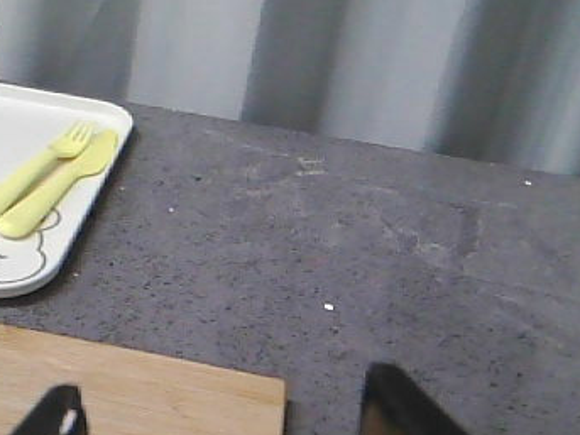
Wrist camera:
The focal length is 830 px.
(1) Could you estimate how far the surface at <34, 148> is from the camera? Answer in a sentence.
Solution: The depth at the surface at <34, 148> is 60.4 cm.
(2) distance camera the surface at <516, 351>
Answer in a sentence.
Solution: The surface at <516, 351> sits 50.4 cm from the camera.
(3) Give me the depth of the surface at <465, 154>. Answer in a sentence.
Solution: The distance between the lens and the surface at <465, 154> is 75.9 cm.
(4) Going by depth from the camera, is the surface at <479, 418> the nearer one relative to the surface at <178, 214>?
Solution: Yep.
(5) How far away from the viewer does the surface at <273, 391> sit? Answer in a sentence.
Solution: The range from the camera to the surface at <273, 391> is 40.9 cm.
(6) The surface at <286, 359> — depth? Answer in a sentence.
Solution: In camera coordinates, the surface at <286, 359> has a depth of 45.9 cm.
